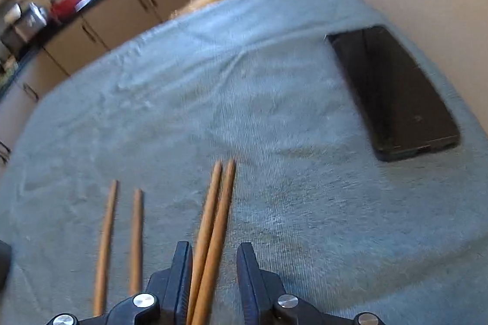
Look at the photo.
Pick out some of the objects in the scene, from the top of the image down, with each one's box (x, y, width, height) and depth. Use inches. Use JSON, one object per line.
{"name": "black smartphone", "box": [327, 26, 133, 135], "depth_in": 6.2}
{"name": "wooden chopstick", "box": [92, 180, 26, 136], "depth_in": 7.4}
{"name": "wooden chopstick", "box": [129, 189, 15, 106], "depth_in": 7.6}

